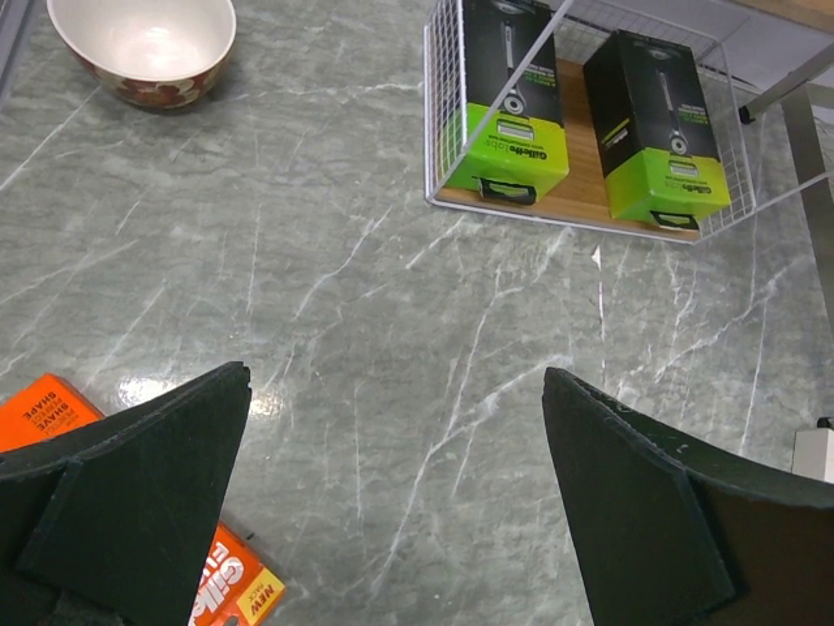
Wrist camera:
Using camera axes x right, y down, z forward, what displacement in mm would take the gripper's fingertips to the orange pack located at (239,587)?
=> (-102, 148, 160)
